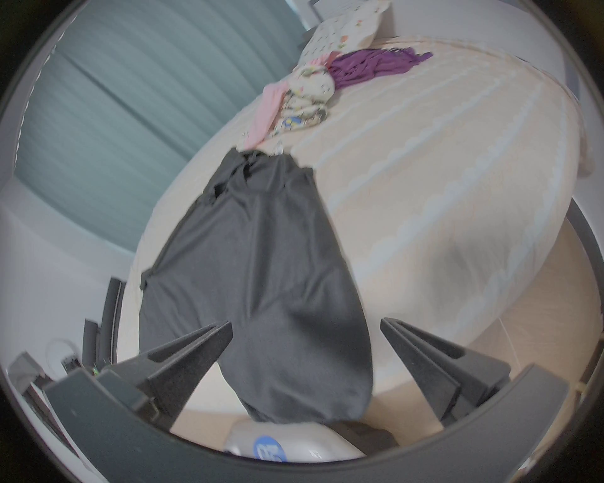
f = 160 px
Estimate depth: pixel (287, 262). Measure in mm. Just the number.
156
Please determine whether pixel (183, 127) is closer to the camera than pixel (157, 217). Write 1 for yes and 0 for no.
0
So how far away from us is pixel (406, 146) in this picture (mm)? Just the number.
149
